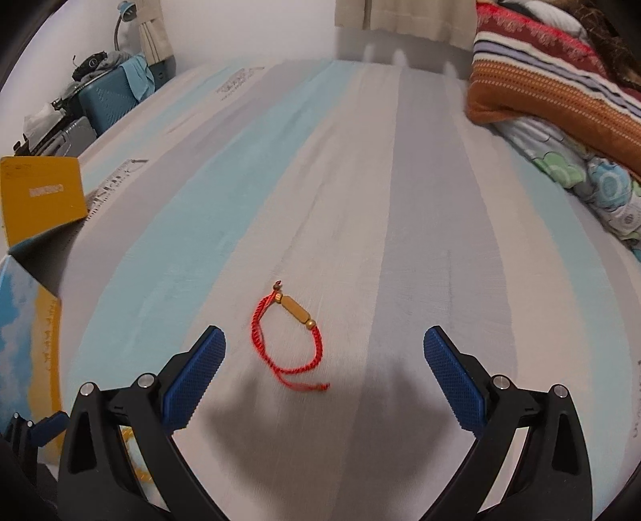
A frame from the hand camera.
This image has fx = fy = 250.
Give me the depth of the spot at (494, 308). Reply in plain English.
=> Depth: 202 mm.
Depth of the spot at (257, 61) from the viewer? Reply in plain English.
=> Depth: 711 mm.
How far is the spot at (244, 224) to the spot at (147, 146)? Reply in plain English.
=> approx 440 mm
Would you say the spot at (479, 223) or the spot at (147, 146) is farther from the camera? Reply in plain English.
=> The spot at (147, 146) is more distant.
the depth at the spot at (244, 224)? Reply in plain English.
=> Around 262 mm.
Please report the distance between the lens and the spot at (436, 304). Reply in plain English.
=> The camera is 205 mm from the spot at (436, 304).
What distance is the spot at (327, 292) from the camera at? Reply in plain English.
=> The camera is 213 mm from the spot at (327, 292).
